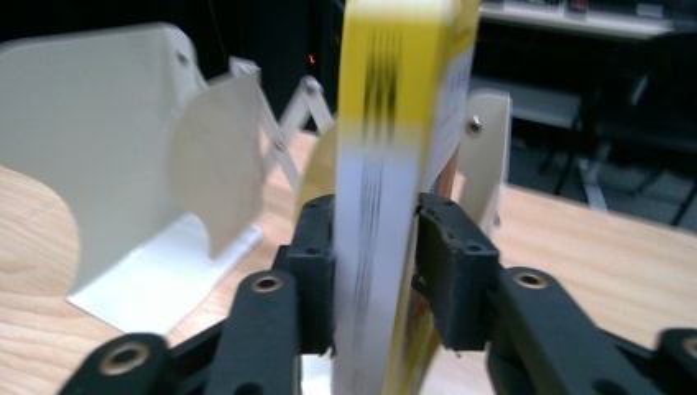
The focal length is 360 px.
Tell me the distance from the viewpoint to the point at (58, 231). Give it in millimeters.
324 millimeters
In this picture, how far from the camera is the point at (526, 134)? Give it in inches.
82.7 inches
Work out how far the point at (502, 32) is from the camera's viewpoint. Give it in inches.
70.2 inches
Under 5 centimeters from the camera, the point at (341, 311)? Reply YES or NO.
NO
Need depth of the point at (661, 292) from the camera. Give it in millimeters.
324 millimeters
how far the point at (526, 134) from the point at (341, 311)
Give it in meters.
2.310 meters
